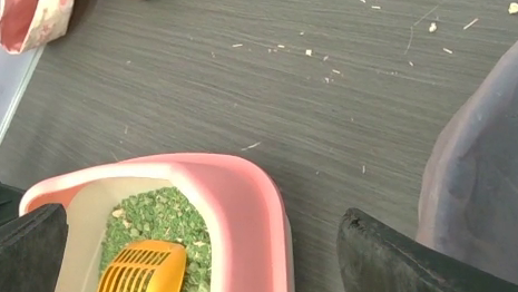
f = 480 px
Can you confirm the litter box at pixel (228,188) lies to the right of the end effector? yes
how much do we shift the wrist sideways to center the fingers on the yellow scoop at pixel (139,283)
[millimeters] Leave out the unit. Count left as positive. +64
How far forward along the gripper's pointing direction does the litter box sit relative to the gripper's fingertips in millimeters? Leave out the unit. 148
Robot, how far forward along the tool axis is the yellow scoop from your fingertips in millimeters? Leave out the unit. 129
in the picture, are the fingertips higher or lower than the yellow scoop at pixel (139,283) higher
